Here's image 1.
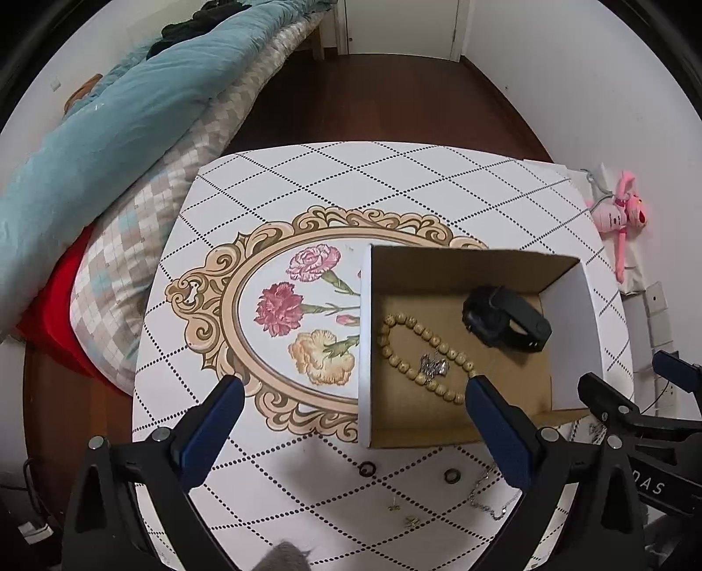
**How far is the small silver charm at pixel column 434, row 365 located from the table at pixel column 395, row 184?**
Somewhere around 192 mm.

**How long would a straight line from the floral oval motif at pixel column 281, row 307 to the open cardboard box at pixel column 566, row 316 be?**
It comes to 249 mm.

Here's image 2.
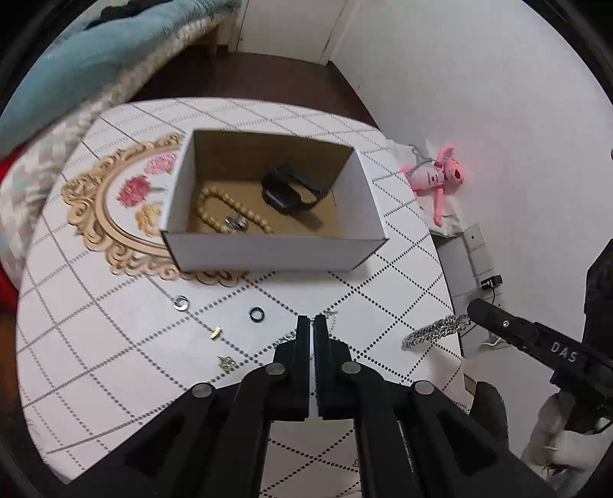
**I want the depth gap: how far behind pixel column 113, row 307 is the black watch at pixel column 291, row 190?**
Looks like 101 mm.

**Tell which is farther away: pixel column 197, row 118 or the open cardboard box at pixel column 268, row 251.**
That's pixel column 197, row 118.

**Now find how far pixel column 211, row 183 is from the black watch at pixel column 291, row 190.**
Around 93 mm, point to point.

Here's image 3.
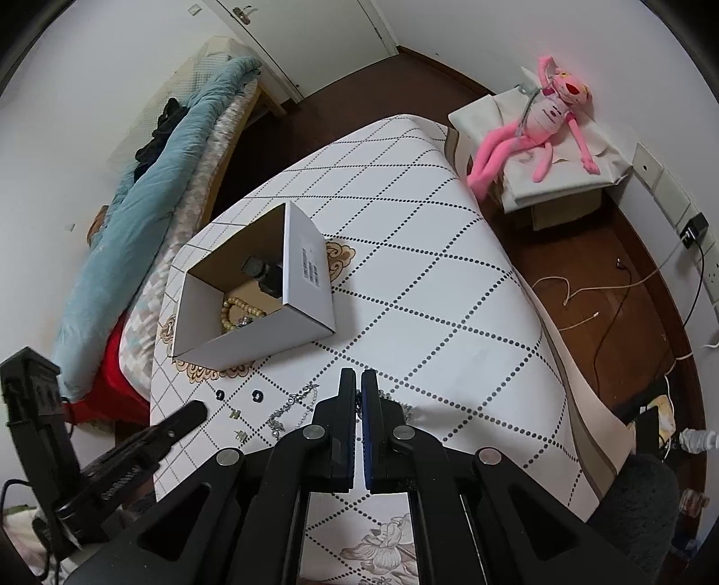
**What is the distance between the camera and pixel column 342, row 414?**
Depth: 92 mm.

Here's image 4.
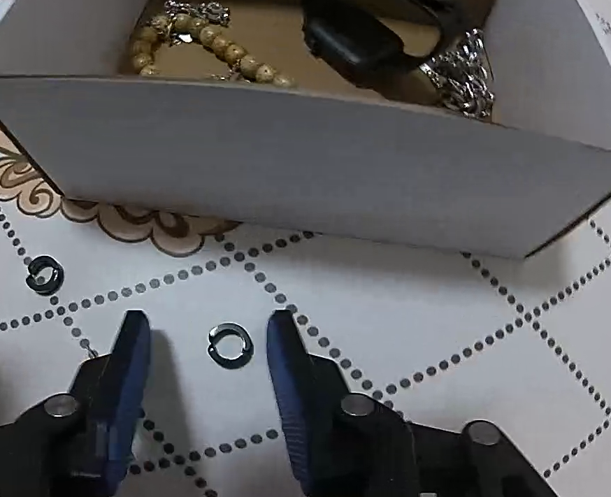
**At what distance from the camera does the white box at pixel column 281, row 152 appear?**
Roughly 100 mm from the viewpoint.

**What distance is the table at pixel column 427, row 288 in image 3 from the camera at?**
231 mm, roughly.

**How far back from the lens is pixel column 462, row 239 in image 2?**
730 mm or so.

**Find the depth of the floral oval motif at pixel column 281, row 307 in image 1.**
Roughly 227 mm.

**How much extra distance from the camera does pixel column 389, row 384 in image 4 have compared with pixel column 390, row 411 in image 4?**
About 48 mm.

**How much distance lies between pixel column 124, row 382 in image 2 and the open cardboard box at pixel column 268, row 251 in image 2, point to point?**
176 mm

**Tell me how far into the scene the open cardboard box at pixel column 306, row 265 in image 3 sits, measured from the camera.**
240 mm or so.

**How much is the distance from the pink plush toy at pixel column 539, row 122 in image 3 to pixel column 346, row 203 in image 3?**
Estimated: 564 mm.

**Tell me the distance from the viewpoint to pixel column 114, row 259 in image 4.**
Around 135 mm.

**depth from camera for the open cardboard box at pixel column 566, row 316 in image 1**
Roughly 176 mm.

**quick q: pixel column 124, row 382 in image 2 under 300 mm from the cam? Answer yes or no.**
Yes.

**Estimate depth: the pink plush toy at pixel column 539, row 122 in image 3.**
Estimated at 445 mm.

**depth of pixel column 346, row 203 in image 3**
It's roughly 318 mm from the lens.

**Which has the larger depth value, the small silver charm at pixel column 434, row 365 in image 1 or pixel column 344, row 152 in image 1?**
Pixel column 344, row 152 in image 1 is further.

